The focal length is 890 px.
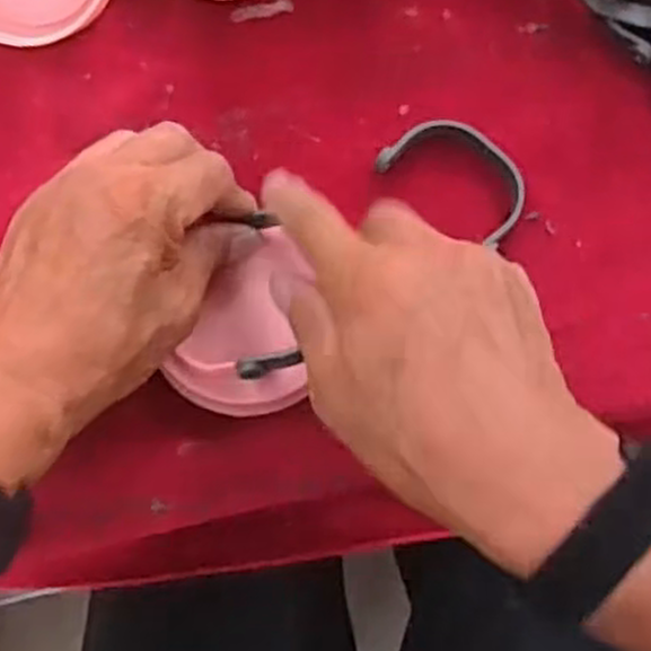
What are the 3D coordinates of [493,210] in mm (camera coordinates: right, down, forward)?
(84, -58, 444)

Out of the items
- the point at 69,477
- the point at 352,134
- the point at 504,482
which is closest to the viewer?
the point at 504,482

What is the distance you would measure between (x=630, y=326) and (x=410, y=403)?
0.599 feet

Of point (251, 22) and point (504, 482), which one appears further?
point (251, 22)

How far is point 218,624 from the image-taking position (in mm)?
487

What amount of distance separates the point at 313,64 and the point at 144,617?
301mm

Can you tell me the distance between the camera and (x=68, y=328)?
0.332m

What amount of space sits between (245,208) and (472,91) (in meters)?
0.163

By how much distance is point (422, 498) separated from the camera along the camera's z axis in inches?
12.29

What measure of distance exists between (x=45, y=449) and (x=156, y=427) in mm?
74

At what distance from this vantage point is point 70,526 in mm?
395

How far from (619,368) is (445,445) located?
16.7 cm

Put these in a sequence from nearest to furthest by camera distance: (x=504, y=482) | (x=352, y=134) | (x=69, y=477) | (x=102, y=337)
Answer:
(x=504, y=482), (x=102, y=337), (x=69, y=477), (x=352, y=134)

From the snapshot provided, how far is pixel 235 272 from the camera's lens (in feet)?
1.356

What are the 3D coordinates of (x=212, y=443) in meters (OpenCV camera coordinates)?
(-0.050, 0.051, 0.409)

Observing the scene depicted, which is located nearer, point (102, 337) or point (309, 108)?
point (102, 337)

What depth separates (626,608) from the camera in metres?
0.299

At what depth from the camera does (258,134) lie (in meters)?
0.456

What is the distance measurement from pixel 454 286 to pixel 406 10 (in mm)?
224

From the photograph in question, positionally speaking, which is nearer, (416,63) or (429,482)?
(429,482)

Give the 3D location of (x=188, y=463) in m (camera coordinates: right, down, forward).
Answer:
(-0.061, 0.060, 0.408)

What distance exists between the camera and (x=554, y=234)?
45.6 centimetres

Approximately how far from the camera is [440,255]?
331mm
